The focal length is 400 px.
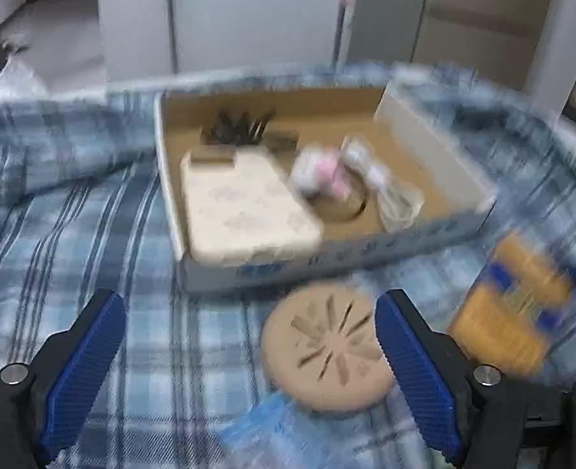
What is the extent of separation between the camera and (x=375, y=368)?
208 mm

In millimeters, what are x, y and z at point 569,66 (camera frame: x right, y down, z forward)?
(1251, -668, 1275)

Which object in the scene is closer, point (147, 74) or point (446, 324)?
point (446, 324)

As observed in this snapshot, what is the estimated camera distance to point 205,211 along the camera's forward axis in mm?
235

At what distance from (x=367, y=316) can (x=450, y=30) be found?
1067mm

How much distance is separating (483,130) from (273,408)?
0.398m

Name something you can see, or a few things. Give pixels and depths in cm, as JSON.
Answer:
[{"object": "round tan coaster", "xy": [328, 349], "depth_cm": 21.4}, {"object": "blue tissue pack", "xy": [308, 468], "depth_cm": 15.7}]

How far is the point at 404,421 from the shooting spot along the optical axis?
0.202 m

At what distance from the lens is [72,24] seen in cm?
244.3

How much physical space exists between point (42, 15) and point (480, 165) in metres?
3.742

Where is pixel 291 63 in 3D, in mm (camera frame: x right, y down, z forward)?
(22, -661, 1441)

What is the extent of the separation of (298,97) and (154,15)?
1.110 meters

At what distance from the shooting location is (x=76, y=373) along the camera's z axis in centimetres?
8.0

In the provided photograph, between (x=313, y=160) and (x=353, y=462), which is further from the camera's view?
(x=313, y=160)

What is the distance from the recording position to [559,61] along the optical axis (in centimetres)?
124.9

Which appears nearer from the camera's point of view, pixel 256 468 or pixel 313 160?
pixel 256 468

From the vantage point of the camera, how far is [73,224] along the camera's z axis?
26.0 cm

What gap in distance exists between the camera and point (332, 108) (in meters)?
0.387
